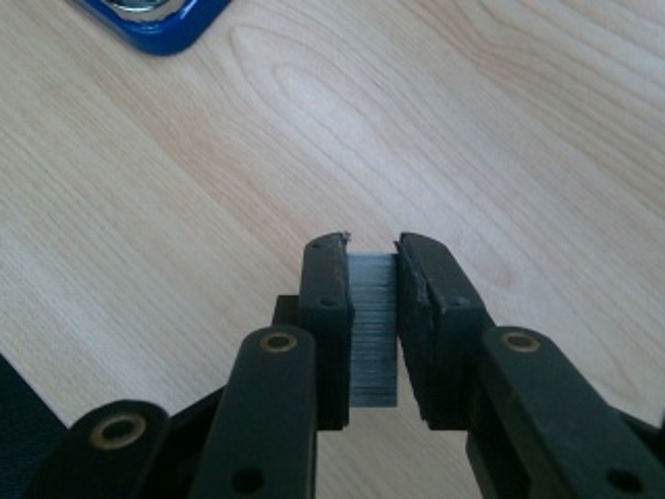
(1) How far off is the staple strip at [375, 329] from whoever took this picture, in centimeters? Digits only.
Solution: 10.1
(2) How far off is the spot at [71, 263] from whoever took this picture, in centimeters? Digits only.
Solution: 14.5
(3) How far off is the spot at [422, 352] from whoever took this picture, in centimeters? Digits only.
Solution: 8.0
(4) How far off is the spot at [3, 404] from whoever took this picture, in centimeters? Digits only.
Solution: 17.7
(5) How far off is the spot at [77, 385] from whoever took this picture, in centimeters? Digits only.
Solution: 13.9
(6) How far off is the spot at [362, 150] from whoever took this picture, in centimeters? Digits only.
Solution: 14.7
